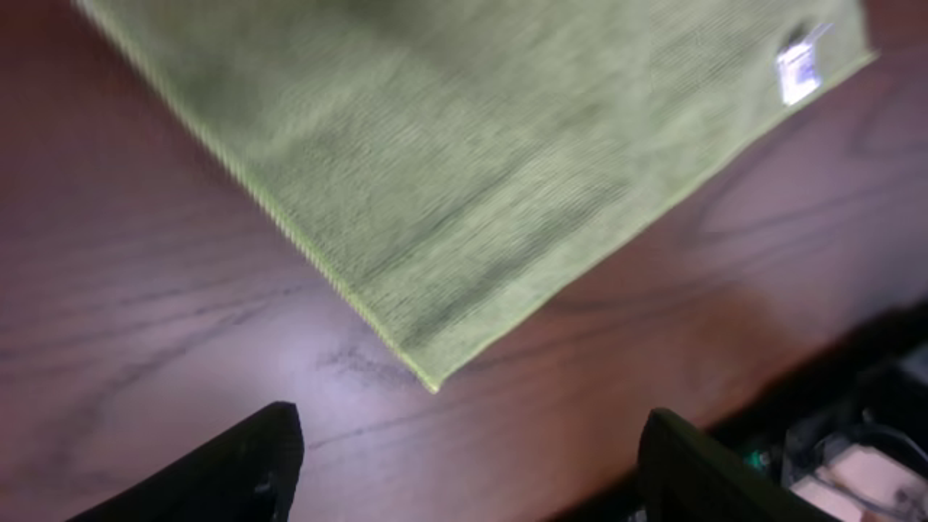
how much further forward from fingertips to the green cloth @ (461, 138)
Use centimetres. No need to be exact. Close to 12 centimetres.
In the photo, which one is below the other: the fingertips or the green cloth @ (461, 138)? In the photo, the fingertips are below the green cloth @ (461, 138).
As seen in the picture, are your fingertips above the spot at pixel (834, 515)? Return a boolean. True.
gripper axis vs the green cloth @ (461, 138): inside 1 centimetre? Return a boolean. false
